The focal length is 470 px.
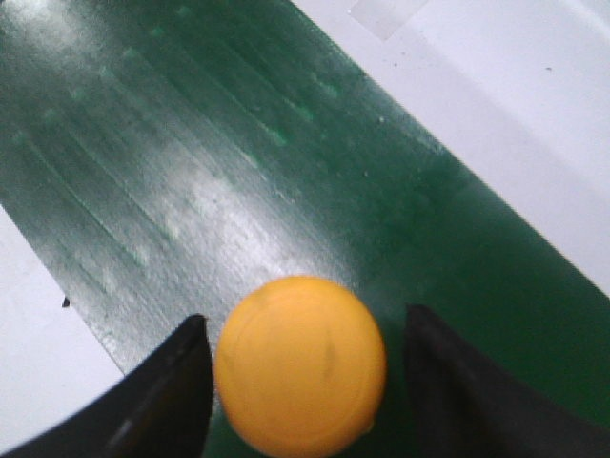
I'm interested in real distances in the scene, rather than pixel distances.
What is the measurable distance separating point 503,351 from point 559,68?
0.617ft

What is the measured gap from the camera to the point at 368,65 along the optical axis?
279 mm

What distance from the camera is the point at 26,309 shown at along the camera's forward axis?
25.2 cm

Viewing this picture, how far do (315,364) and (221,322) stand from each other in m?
0.081

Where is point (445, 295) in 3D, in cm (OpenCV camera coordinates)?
(5.1, 2.8, 17.4)

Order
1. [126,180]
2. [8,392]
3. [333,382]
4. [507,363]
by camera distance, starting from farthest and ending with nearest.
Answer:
1. [8,392]
2. [126,180]
3. [507,363]
4. [333,382]

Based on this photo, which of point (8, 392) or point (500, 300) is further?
point (8, 392)

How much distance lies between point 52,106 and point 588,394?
0.772 feet

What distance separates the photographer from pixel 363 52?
0.923ft

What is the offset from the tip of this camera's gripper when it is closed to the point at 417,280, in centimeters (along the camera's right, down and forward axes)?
(4.1, -0.9, 5.9)

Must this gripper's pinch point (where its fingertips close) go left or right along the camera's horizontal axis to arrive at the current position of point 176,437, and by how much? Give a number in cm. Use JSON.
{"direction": "left", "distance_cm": 2.5}

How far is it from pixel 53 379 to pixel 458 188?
0.721 ft

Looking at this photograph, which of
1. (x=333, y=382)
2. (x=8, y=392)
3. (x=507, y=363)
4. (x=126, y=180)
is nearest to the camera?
(x=333, y=382)

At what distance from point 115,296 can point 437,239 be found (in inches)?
4.90

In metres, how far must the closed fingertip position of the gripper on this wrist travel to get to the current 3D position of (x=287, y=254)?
0.066

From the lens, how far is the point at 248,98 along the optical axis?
0.648 feet

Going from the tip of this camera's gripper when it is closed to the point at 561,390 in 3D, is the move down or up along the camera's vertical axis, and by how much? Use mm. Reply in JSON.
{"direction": "down", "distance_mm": 28}

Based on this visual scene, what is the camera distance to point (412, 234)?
18.0 cm

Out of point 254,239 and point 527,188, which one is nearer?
point 254,239

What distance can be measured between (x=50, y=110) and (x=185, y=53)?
0.201ft

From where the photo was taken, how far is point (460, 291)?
0.571 ft

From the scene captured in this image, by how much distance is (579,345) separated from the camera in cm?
16.8

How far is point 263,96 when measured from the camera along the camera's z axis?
197 mm

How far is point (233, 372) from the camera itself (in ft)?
0.340

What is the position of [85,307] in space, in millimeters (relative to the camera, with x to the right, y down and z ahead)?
(-84, 33, 178)

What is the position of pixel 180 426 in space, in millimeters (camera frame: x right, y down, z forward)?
(-24, 39, 88)
